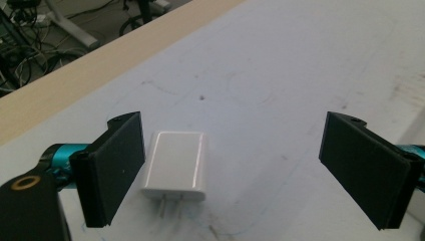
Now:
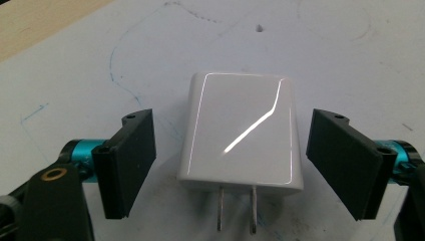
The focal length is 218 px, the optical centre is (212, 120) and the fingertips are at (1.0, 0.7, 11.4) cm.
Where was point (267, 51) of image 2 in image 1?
[205, 113]
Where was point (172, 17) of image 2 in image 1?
[147, 91]
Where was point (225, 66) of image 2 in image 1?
[177, 124]
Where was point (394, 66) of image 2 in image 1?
[282, 120]
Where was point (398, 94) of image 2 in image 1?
[282, 138]
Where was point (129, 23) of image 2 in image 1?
[119, 96]
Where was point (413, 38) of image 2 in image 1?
[297, 101]
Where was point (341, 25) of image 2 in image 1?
[253, 94]
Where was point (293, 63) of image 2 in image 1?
[220, 120]
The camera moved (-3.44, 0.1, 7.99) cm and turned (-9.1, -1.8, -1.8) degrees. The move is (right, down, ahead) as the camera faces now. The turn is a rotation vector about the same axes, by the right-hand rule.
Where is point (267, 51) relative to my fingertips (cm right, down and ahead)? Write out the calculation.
Match in image 1: (205, 113)
Lens distortion: small
With the camera's turn undone = (205, 113) rotated by (9.1, 1.8, 1.8) degrees = (213, 78)
Shift in x = 213 − 267 = -54 px
Pixels from centre = 213 − 212 = 1 px
Depth = (focal length × move right − pixels from centre × move ahead) ÷ shift = (218 × (-3.44) − 1 × 7.99) ÷ (-54) = (-749.92 − 7.99) ÷ (-54) = -757.91 ÷ (-54) = 14.0 cm
Right of the camera = (x − centre x) × depth ÷ focal length = (267 − 212) × 14.0 ÷ 218 = 3.5 cm
Down from the camera = (y − centre y) × depth ÷ focal length = (51 − 120) × 14.0 ÷ 218 = -4.4 cm
Offset = (right, down, depth) − fingertips = (3.5, -4.4, 14.0) − (1.0, 0.7, 11.4) = (2.5, -5.1, 2.6) cm
Between the fingers? no
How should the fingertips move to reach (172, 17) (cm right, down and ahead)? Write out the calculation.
Match in image 1: (147, 91)
Lens distortion: small
With the camera's turn undone = (147, 91) rotated by (9.1, 1.8, 1.8) degrees = (154, 53)
Shift in y = 53 − 17 = 36 px
Pixels from centre = 53 − 120 = -67 px
Depth = (focal length × move down − pixels from centre × move ahead) ÷ shift = (218 × 0.1 − (-67) × 7.99) ÷ 36 = (21.8 − (-535.33)) ÷ 36 = 557.13 ÷ 36 = 15.5 cm
Right of the camera = (x − centre x) × depth ÷ focal length = (172 − 212) × 15.5 ÷ 218 = -2.8 cm
Down from the camera = (y − centre y) × depth ÷ focal length = (17 − 120) × 15.5 ÷ 218 = -7.3 cm
Offset = (right, down, depth) − fingertips = (-2.8, -7.3, 15.5) − (1.0, 0.7, 11.4) = (-3.8, -8.0, 4.1) cm
Between the fingers? no
